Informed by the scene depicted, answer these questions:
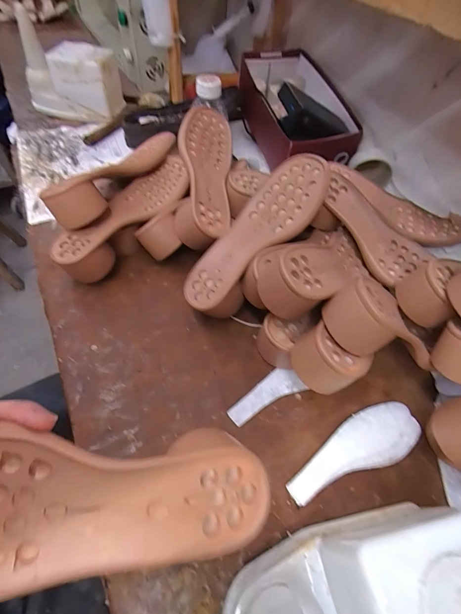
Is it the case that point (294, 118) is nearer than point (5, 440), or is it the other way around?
point (5, 440)

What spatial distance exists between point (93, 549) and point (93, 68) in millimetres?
808

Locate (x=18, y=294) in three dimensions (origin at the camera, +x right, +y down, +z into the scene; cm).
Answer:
(-89.0, -5.3, 128.6)

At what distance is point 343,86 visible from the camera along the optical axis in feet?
2.07

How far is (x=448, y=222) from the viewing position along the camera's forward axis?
0.49 meters

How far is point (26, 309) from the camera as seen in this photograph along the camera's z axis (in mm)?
1234

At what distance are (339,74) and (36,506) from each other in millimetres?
825

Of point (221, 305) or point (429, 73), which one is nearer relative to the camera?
point (221, 305)

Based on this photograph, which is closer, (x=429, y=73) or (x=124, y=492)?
(x=124, y=492)

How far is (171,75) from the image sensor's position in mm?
690

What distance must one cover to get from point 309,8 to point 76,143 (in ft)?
1.91

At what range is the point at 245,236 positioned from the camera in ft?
1.33

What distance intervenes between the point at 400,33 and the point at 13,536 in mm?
755

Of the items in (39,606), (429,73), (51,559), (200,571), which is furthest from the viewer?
(429,73)

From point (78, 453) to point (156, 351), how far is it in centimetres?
20.4

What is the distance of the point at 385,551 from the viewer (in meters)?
0.20

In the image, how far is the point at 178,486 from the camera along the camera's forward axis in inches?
7.75

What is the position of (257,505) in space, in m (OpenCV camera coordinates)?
(0.019, 0.135, 0.208)

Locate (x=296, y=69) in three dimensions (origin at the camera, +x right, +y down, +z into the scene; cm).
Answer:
(15.1, -54.7, 70.6)

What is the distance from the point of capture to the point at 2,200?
147.6 centimetres

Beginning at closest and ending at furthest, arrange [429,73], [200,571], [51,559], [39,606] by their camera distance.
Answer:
[51,559] → [200,571] → [39,606] → [429,73]

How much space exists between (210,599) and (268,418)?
0.16 m

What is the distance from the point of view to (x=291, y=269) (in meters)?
0.31
